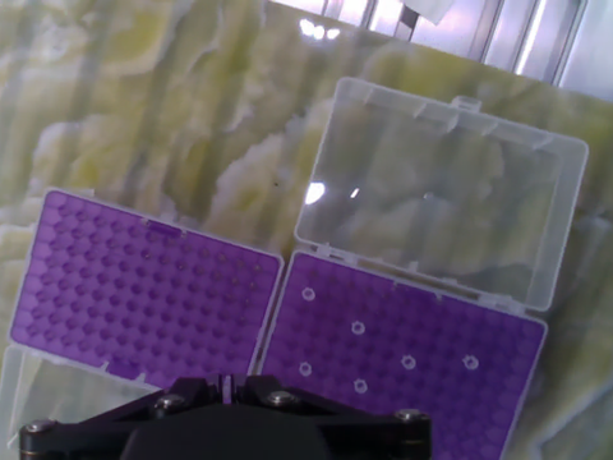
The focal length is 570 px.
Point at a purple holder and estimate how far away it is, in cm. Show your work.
Position in the image: (381, 344)
Edge pixels: (272, 326), (521, 400)
Apparent size = √((521 − 272)² + (400 − 326)²) = 260 px
Real size ≈ 12.1 cm
Depth = focal length × real size / apparent size = 570 × 12.1 / 260 = 26.5 cm
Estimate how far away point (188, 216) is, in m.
0.323
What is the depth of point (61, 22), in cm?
31.8
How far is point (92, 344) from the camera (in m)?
0.289
